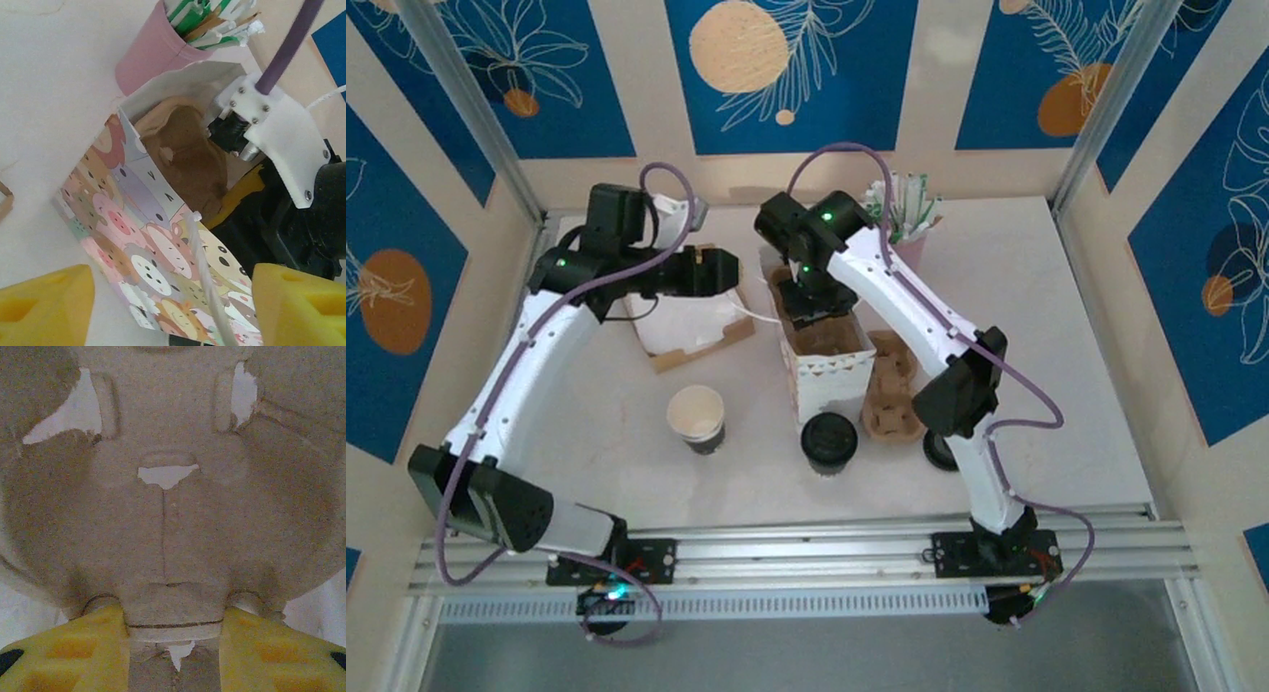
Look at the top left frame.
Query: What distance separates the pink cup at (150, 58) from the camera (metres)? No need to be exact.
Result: 0.40 m.
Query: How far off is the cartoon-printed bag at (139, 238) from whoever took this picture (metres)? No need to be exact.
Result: 0.22 m.
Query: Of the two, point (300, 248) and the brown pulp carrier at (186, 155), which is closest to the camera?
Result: Point (300, 248).
